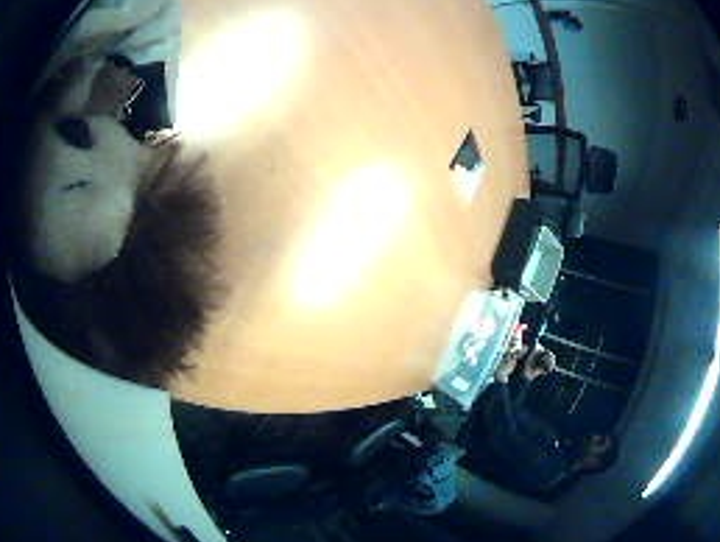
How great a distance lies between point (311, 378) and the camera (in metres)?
0.37

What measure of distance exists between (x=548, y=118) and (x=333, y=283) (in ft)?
9.92

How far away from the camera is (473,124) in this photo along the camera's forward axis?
0.42 metres

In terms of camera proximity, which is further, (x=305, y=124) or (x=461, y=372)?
(x=461, y=372)

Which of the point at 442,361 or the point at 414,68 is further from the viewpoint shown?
the point at 442,361

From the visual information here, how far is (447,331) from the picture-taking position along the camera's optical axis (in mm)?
704

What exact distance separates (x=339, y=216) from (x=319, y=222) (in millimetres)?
31

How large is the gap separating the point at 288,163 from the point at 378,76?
0.20 meters

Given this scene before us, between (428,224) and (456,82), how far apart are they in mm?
364

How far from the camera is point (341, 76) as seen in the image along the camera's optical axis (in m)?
0.21

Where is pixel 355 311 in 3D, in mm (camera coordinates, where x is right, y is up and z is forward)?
(-8, -74, 382)

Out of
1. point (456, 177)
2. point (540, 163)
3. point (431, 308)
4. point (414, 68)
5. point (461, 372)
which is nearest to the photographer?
point (414, 68)

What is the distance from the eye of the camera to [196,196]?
0.18 meters

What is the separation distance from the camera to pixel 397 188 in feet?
1.12

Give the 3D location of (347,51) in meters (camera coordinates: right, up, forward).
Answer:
(-0.028, 0.300, 0.189)

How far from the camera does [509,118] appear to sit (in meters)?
0.57

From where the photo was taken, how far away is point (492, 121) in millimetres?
482

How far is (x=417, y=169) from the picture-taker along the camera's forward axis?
0.35 meters

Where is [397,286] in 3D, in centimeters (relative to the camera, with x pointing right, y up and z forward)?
(7.8, -3.3, 43.4)

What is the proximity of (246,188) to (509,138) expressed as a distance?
0.95 m

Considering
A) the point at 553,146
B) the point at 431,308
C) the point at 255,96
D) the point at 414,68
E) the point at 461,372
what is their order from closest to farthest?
the point at 255,96 < the point at 414,68 < the point at 431,308 < the point at 461,372 < the point at 553,146

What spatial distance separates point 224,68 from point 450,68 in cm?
47.2

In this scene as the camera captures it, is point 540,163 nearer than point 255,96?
No
